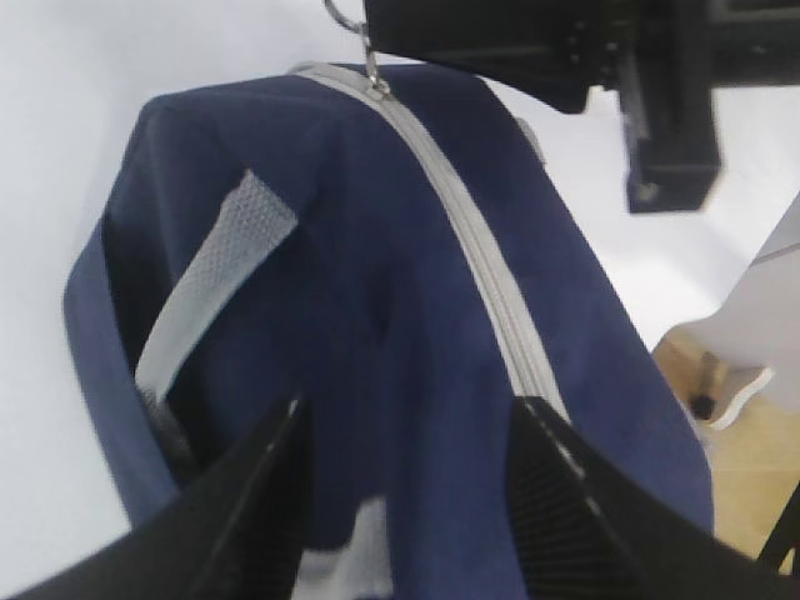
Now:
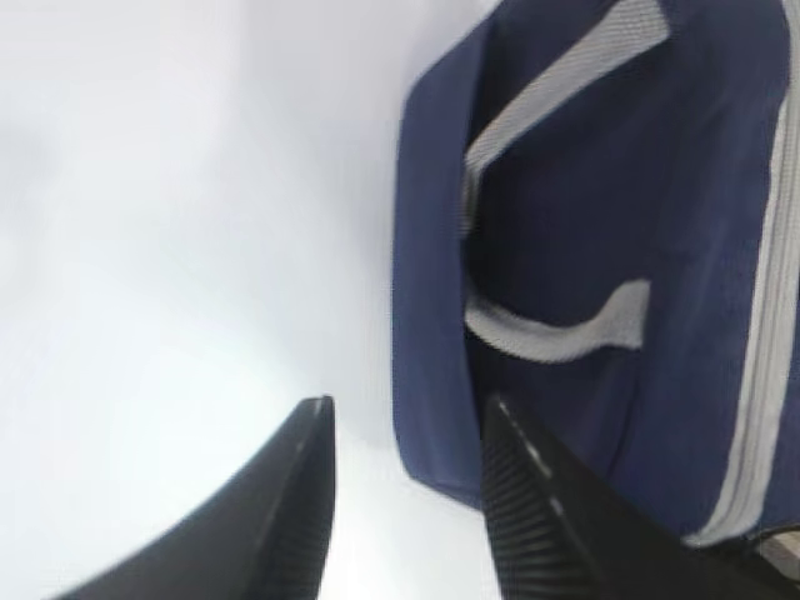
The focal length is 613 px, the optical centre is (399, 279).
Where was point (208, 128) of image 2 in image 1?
out of view
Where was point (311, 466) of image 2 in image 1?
on the gripper
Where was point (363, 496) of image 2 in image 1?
out of view
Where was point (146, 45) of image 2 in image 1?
out of view
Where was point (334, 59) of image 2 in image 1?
out of view
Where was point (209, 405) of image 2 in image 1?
out of view
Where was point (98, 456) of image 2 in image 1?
out of view
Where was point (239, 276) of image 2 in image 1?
out of view
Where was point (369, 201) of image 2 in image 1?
[40, 371]
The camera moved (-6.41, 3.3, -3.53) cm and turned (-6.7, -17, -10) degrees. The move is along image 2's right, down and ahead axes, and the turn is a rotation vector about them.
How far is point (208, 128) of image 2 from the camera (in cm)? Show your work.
Match in image 1: out of view, so can't triangulate
Estimated depth ≈ 38.2 cm
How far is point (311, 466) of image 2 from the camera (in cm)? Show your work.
Match in image 1: it moves with the camera, so can't triangulate
Estimated depth ≈ 9.2 cm
